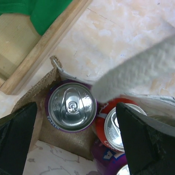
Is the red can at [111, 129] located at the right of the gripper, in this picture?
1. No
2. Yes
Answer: 2. Yes
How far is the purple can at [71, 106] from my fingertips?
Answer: 10 mm
